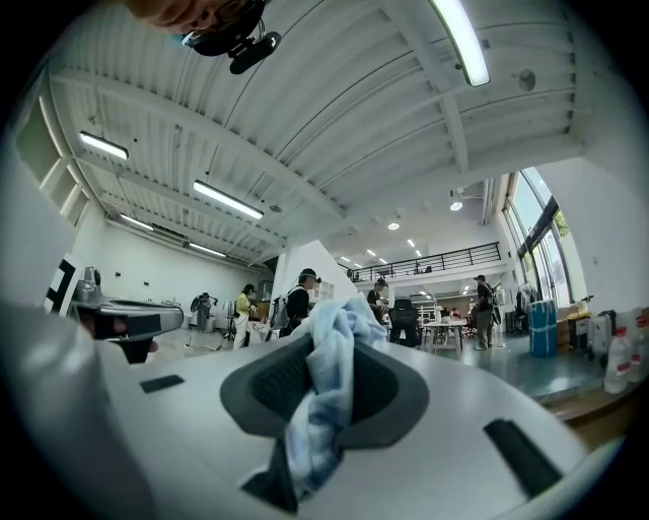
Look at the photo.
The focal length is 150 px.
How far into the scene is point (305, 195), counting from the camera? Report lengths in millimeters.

about 2142 mm

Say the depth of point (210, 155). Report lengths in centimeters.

about 159.5 cm

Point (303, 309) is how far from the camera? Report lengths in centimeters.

about 163.0 cm

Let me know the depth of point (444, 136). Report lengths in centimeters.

about 118.5 cm

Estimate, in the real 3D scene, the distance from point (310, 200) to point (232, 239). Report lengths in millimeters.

about 3254 mm

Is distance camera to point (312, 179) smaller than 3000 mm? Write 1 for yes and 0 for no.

1

